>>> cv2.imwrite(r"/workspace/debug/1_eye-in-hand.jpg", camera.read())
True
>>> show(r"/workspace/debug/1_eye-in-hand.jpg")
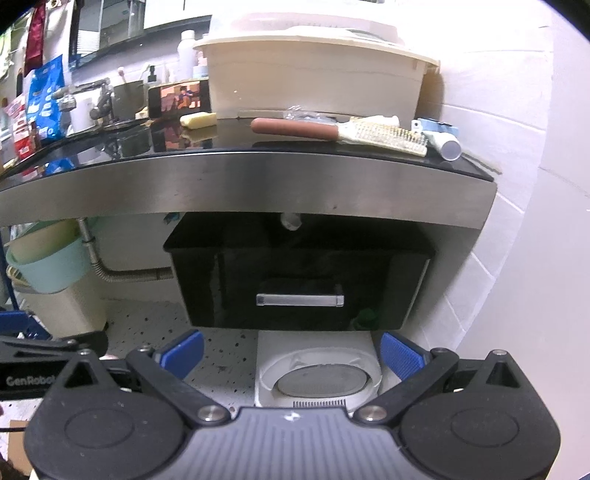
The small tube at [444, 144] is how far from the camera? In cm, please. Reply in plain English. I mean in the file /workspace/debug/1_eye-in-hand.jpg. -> The camera is 28.5 centimeters from the small tube at [444, 144].
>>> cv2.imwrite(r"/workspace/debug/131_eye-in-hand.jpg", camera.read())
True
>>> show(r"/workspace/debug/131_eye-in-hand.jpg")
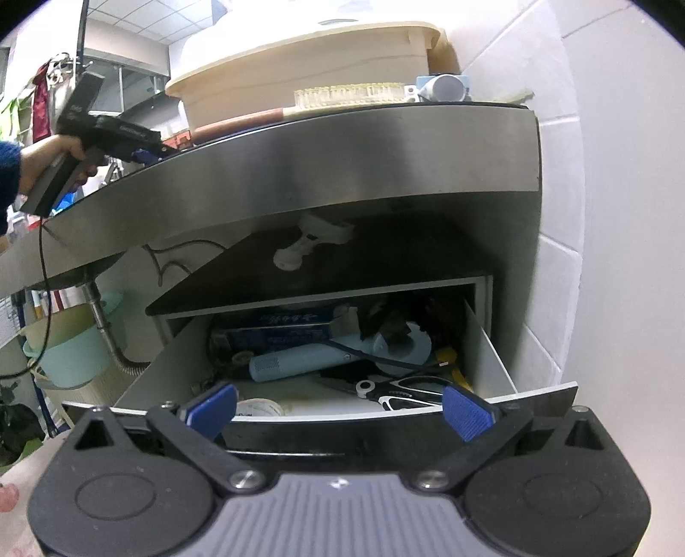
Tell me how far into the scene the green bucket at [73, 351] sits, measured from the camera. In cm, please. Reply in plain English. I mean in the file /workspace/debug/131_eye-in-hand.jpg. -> Its depth is about 56.1 centimeters.
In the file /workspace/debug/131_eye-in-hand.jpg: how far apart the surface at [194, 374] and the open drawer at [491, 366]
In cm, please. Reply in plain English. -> Roughly 41.2 centimeters in a straight line.
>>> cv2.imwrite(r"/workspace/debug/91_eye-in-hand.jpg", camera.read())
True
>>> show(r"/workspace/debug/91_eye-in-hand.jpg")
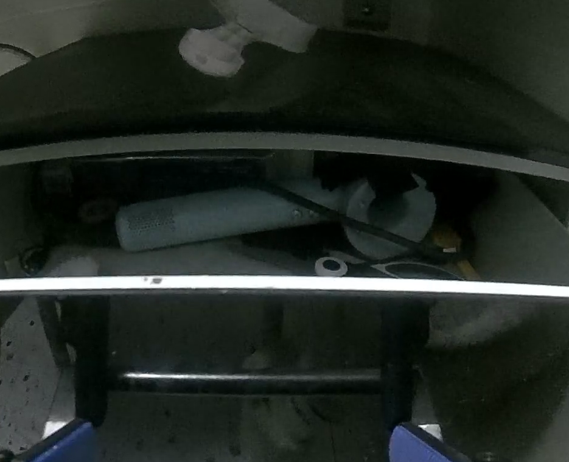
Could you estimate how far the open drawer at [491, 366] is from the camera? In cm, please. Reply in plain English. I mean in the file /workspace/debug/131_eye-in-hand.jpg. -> I'd estimate 30.1 centimeters.
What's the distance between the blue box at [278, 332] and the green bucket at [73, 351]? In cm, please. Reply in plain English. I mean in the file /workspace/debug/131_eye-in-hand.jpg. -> approx 56.5 centimeters
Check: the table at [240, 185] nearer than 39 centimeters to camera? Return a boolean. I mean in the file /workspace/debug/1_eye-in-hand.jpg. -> True
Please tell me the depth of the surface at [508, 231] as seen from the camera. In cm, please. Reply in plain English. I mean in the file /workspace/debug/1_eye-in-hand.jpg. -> It's about 26.3 centimeters away.
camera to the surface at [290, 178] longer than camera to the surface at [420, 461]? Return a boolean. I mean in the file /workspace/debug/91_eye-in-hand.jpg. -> True
